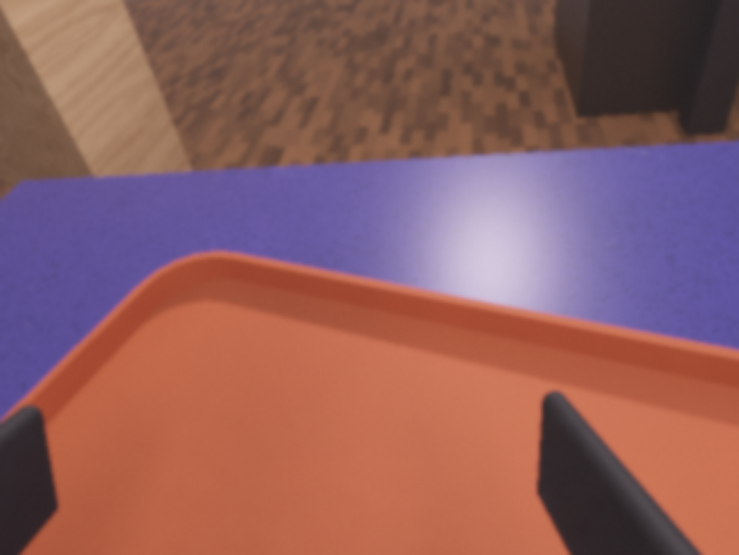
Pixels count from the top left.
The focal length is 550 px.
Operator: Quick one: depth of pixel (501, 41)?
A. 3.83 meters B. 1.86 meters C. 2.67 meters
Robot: C
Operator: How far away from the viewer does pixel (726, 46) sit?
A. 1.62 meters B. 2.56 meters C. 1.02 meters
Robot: A
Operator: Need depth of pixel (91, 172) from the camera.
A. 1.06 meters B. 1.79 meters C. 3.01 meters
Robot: A
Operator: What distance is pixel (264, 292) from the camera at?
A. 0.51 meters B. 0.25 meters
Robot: B
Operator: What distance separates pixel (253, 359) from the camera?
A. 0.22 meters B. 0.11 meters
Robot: A
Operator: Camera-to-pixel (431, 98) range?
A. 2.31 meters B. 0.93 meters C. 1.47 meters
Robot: A
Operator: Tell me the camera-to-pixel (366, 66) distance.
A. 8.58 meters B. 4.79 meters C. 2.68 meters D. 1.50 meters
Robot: C
